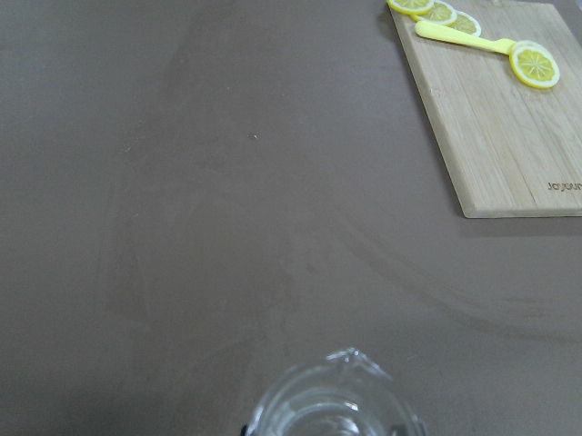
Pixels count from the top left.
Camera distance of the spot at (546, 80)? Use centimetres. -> Looks like 47.0 centimetres.
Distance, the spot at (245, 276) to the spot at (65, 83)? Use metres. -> The distance is about 0.255 metres.
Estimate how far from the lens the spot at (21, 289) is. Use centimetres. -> I'd say 28.9 centimetres.
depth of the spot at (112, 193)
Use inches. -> Roughly 13.4 inches from the viewpoint.
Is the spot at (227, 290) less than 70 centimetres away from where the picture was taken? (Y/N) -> Y
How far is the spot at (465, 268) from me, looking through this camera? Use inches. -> Depth: 13.9 inches.
